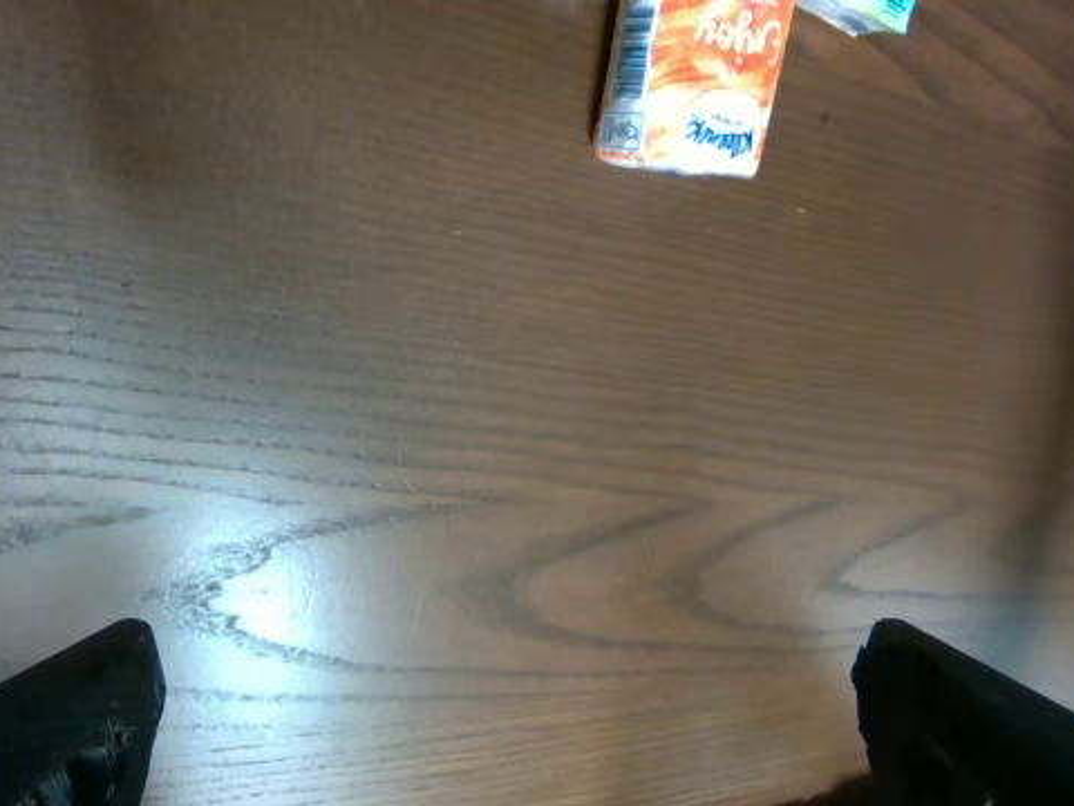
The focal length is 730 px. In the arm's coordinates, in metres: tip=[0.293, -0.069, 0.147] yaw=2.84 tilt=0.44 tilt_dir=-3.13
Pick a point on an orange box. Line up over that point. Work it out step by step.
Orange box: pixel (699, 48)
Going straight down, the gripper lands at: (295, 360)
Gap right in the image ~ 0.122 m
Gap up in the image ~ 0.097 m
Image right, in the arm's axes = (cos(yaw), sin(yaw)) = (cos(2.84), sin(2.84)) = (-0.955, 0.297)
Image up, in the arm's axes = (-sin(yaw), cos(yaw)) = (-0.297, -0.955)
Move = gap right * image right + gap up * image up = 0.122 * (-0.955, 0.297) + 0.097 * (-0.297, -0.955) = (-0.145, -0.056) m
Target = tip + move = (0.293, -0.069) + (-0.145, -0.056) = (0.148, -0.125) m
Length of the move = sqrt((-0.145)**2 + (-0.056)**2) = 0.155 m
Lined up to begin with (within 0.02 m)? 0.155 >= 0.02, so no
